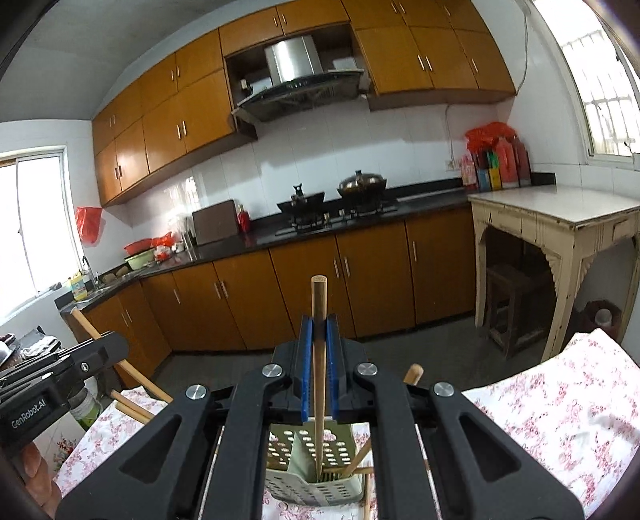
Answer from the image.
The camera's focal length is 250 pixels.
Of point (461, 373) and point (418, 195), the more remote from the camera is point (418, 195).
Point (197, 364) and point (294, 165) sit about 5.5 ft from each other.
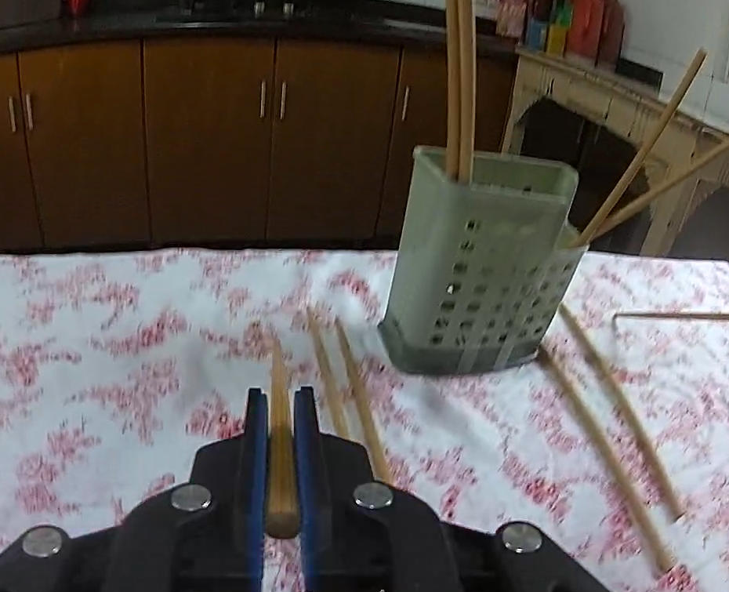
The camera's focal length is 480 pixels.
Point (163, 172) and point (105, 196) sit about 0.7 ft from each other.
